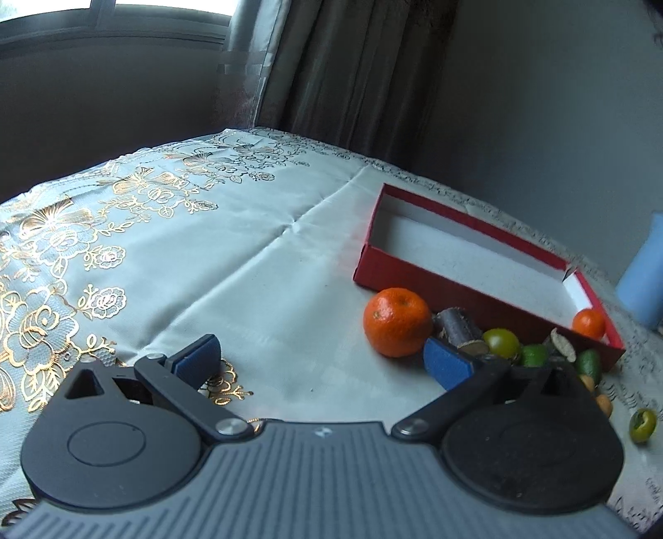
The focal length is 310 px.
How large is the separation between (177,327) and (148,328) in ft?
0.058

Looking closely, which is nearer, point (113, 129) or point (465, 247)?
point (465, 247)

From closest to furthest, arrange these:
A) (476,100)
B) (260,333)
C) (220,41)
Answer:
(260,333) < (220,41) < (476,100)

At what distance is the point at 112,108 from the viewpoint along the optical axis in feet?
1.866

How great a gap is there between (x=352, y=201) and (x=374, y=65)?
0.718m

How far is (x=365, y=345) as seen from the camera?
0.189m

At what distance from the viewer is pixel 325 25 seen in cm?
61.6

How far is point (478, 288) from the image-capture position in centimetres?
28.7

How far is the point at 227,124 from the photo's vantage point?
71.9 cm

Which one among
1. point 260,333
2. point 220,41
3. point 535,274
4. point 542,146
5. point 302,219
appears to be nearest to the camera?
point 260,333

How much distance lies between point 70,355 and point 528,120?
140.5 centimetres

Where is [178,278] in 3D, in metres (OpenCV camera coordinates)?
(-0.098, 0.011, 0.195)

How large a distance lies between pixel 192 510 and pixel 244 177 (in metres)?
0.383

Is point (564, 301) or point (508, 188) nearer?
point (564, 301)

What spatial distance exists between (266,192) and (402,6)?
0.905 m

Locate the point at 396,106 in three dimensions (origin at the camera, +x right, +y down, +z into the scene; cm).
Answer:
(29.6, -63.3, 111.6)

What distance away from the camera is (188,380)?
10.3 centimetres

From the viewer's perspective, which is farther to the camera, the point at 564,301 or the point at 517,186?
the point at 517,186

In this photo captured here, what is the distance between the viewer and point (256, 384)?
0.145 meters

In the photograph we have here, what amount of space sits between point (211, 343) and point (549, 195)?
4.269 ft

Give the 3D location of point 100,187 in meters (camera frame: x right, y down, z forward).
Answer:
(-0.246, -0.084, 0.269)

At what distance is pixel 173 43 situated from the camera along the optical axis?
581mm

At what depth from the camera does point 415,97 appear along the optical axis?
3.777 ft
